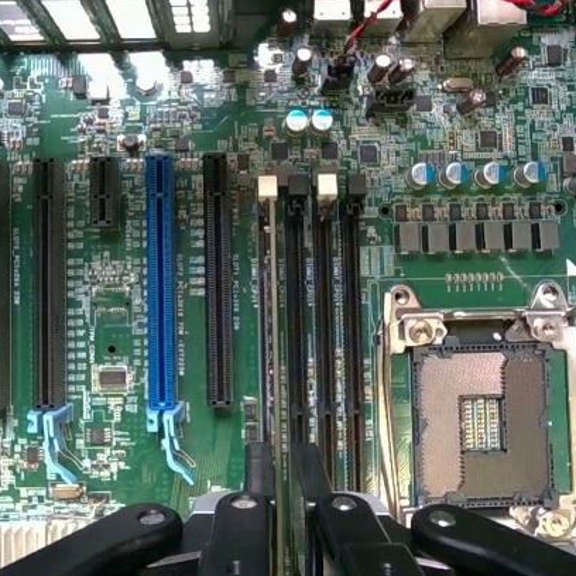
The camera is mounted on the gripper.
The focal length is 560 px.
**Question:** would the empty CPU socket be more than 2.7cm across
(1) Yes
(2) No
**Answer:** (1)

**Question:** Please report the distance between the lens and the empty CPU socket.
(1) 20.4cm
(2) 5.7cm
(3) 3.0cm
(4) 10.8cm
**Answer:** (1)

